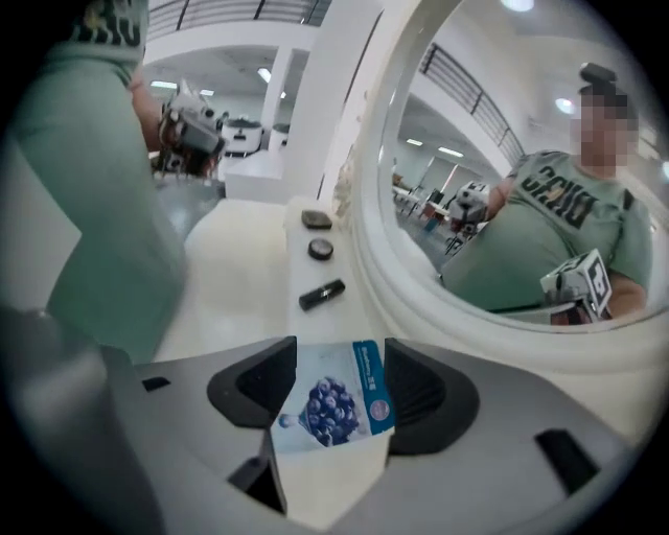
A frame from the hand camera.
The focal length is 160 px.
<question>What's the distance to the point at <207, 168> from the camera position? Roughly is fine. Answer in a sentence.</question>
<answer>The estimated depth of the point at <207, 168> from the camera is 19 centimetres.</answer>
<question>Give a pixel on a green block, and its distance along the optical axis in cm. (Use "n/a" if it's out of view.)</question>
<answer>n/a</answer>
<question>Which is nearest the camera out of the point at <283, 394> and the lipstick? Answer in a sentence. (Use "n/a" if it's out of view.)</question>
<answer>In the depth comparison of the point at <283, 394> and the lipstick, the closer one is the point at <283, 394>.</answer>
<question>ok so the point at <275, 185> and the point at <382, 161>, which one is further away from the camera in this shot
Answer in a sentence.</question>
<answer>Between the point at <275, 185> and the point at <382, 161>, the object deeper in the scene is the point at <275, 185>.</answer>
